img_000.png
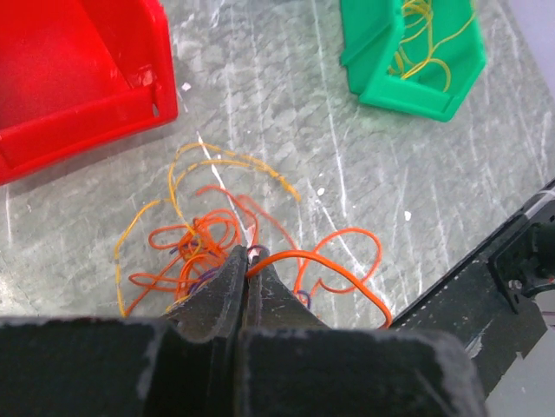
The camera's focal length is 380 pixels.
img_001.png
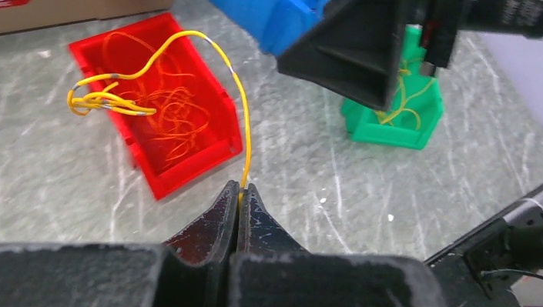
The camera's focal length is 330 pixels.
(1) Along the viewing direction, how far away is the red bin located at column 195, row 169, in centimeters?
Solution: 37.4
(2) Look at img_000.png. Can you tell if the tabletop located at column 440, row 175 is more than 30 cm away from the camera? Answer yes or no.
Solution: Yes.
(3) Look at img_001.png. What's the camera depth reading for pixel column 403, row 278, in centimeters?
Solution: 3.3
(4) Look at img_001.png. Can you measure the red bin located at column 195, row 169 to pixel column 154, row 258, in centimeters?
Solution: 34.8
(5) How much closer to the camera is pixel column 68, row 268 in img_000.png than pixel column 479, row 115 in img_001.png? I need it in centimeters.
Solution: 39.1
